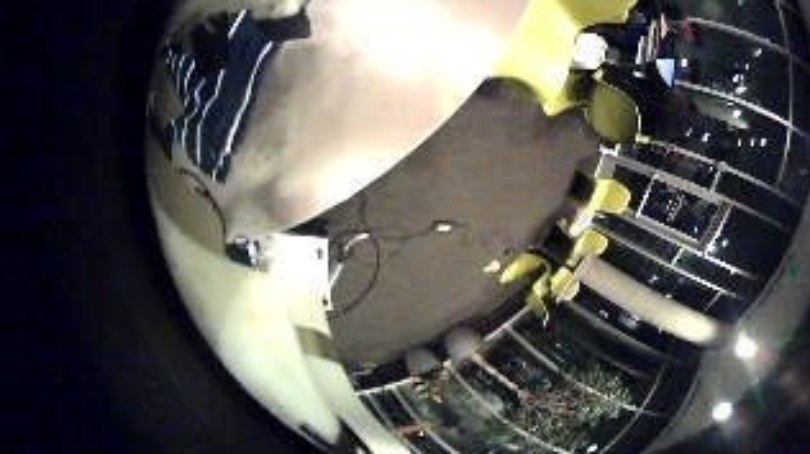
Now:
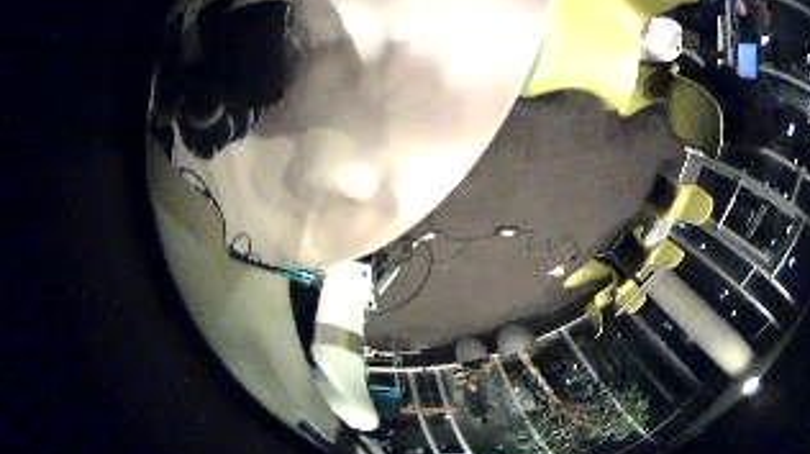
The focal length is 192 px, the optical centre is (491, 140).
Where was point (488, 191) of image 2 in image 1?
[423, 184]
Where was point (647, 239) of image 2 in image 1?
[572, 230]
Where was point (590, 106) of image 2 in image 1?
[517, 109]
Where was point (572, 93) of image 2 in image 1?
[505, 96]
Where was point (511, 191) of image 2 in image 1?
[446, 184]
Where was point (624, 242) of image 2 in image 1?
[551, 234]
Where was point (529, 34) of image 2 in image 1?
[521, 7]
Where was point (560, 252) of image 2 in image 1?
[494, 246]
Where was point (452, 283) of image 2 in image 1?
[389, 290]
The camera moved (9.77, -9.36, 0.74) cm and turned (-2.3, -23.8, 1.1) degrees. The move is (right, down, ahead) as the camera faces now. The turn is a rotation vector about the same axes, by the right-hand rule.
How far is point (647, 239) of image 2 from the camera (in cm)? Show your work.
In image 1: (572, 230)
Lens distortion: too large to triangulate
Depth by eye ~ 233.3 cm
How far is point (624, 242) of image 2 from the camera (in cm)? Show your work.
In image 1: (551, 234)
Lens distortion: too large to triangulate
Depth by eye ~ 218.2 cm
